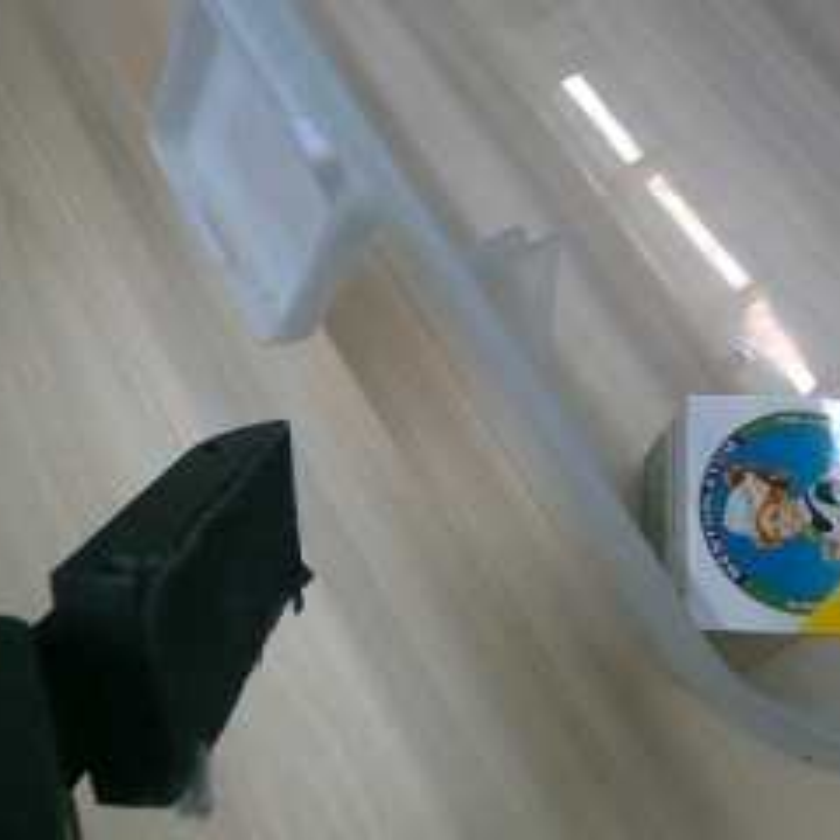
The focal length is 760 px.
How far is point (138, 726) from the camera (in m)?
0.066
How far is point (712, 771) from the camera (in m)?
0.191
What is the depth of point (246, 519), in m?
0.081
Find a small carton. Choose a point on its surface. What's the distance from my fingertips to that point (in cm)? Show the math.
Where the fingertips would meet: pixel (577, 463), depth ≈ 11.2 cm
Small carton: pixel (761, 474), depth ≈ 14.5 cm
Ahead = object depth - fingertip depth = 14.5 - 11.2 = 3.3 cm
Right of the fingertips ≈ 3.8 cm
Down from the fingertips ≈ 0.4 cm
Straight-line distance = sqrt(ahead^2 + right^2 + down^2) = sqrt(3.3^2 + 3.8^2 + 0.4^2) = 5.0 cm
